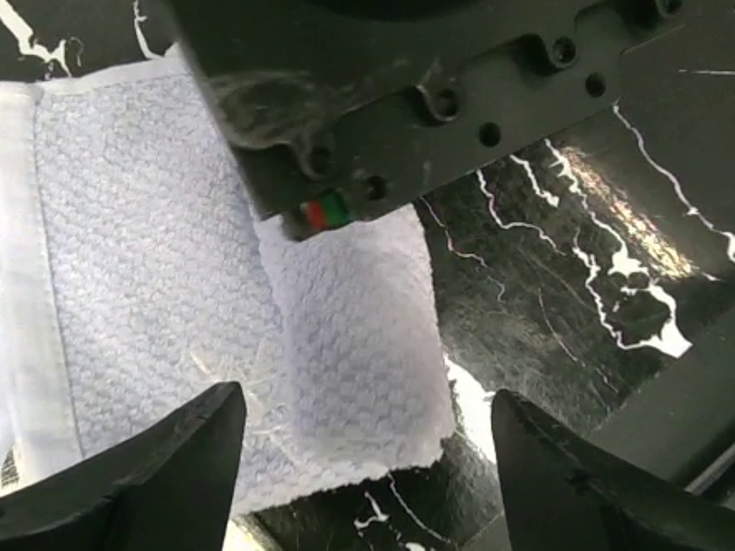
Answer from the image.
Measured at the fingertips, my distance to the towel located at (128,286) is 9.0 centimeters.
